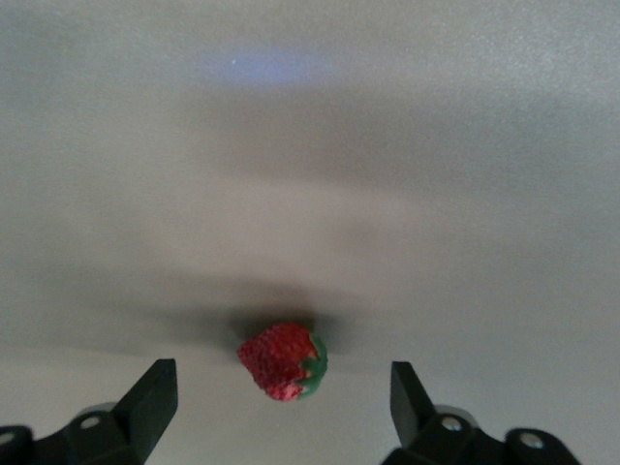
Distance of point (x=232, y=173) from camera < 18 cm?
yes

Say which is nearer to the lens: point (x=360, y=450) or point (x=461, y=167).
That's point (x=461, y=167).

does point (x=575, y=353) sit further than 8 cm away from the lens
yes

